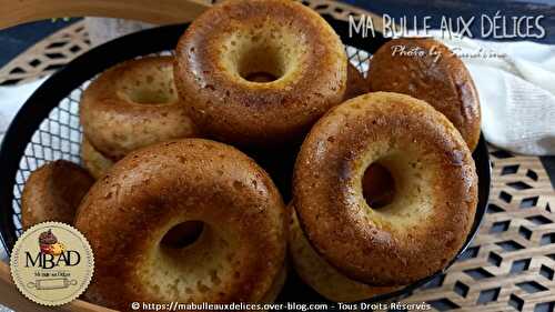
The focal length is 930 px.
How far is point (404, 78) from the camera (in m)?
0.391
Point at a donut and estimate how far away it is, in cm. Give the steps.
Location: (171, 203)
Opposite edges: (82, 232), (284, 221)
Span in pixels = √((284 − 82)² + (232 − 221)²) = 202 px
Real span ≈ 7.3 cm
Distance = focal length × real span ÷ span in pixels = 930 × 7.3 ÷ 202 = 33.6 cm
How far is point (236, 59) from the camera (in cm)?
37.9
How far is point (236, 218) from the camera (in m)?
0.337
